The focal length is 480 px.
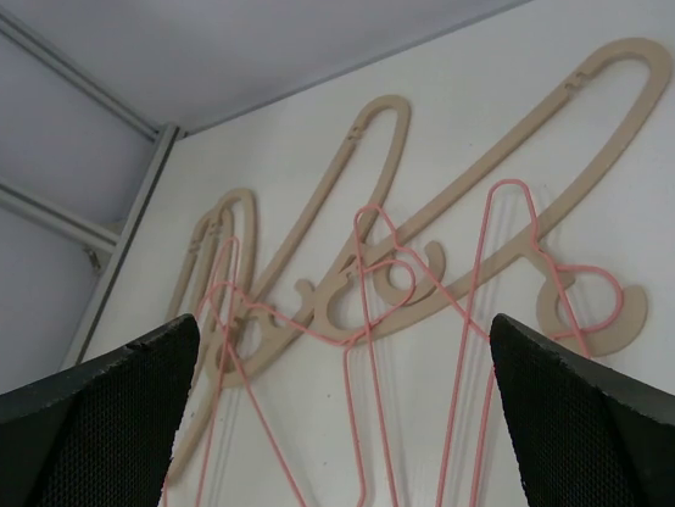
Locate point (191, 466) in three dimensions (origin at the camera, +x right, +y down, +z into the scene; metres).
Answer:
(-0.165, 0.241, 0.541)

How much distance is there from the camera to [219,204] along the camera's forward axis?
751mm

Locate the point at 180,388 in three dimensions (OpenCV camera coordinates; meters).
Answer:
(-0.043, 0.037, 0.133)

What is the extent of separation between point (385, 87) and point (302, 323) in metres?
0.35

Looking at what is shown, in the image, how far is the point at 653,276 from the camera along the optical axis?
347 millimetres

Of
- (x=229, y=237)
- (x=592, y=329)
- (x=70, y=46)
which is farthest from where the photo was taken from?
(x=70, y=46)

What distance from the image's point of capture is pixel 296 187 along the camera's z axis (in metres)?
0.67

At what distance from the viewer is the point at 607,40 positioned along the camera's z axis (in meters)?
0.47

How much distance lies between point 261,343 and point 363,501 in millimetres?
222

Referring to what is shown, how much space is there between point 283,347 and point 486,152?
0.994 ft

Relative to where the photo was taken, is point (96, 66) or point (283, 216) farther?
point (96, 66)

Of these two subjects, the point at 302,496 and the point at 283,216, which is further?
the point at 283,216

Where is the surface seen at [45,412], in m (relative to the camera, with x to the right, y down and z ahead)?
(-0.046, 0.025, 0.076)

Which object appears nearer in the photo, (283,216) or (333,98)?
(283,216)

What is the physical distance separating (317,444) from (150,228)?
582mm

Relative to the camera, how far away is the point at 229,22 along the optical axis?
737 millimetres

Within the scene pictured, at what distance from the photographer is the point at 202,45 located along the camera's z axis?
79.3 cm

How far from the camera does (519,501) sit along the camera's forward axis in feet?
1.09

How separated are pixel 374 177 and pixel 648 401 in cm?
51.7

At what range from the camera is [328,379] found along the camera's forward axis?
48.3cm

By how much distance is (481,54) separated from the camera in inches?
22.50

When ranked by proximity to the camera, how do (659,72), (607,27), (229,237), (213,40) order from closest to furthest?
(659,72) < (607,27) < (229,237) < (213,40)

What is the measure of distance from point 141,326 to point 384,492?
1.631 ft
